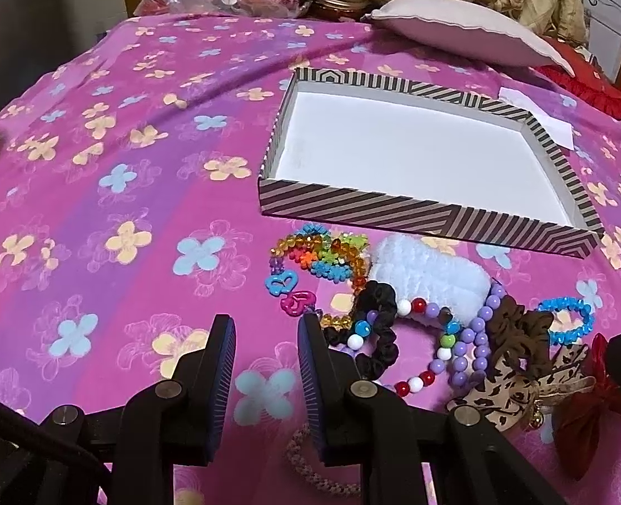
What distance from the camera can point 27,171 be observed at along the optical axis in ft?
0.929

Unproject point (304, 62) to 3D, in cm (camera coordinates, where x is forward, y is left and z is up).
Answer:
(47.3, 0.2, 29.3)

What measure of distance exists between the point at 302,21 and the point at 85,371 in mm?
779

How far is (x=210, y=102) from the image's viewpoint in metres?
0.383

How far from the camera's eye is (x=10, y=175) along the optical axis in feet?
0.917

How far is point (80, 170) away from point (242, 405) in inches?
11.23

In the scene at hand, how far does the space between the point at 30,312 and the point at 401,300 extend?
0.869 feet

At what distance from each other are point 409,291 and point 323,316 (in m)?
0.056

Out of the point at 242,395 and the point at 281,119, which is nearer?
the point at 242,395

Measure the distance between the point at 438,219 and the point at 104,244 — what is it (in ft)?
0.867

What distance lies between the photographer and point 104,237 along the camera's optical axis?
244 mm

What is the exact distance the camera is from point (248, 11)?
741mm

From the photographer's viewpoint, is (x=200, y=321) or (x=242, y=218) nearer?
(x=200, y=321)

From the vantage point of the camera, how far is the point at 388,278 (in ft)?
0.666

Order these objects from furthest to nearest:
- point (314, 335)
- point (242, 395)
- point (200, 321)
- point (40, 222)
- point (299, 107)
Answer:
point (299, 107) → point (40, 222) → point (200, 321) → point (242, 395) → point (314, 335)

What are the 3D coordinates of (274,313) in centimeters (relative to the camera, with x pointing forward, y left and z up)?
(21.8, 2.3, -3.9)

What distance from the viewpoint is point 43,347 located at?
179 millimetres

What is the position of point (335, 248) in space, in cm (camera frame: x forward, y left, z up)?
(23.6, -1.7, 0.3)

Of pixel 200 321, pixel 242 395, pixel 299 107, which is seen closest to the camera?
pixel 242 395

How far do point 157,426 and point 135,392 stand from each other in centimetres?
14.1

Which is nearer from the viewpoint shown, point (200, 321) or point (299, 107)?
point (200, 321)

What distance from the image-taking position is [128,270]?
0.227 m

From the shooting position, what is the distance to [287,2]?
0.736m
